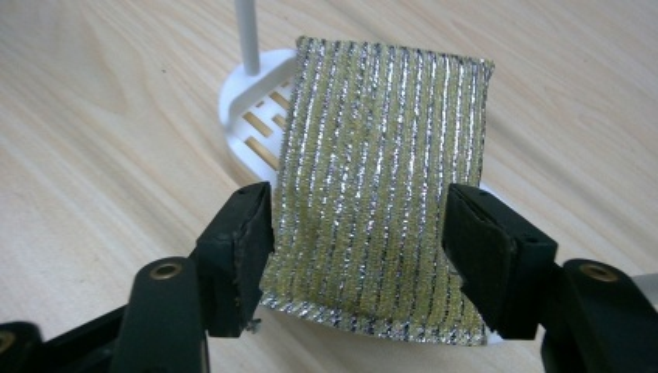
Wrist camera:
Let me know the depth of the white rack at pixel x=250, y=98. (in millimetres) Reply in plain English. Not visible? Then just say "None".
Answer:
I'd estimate 163 mm.
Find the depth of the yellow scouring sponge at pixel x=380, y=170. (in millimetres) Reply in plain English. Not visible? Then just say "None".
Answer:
Maybe 132 mm.
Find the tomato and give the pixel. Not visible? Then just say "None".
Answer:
None
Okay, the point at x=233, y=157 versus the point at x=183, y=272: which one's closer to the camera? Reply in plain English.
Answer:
The closer one is the point at x=183, y=272.
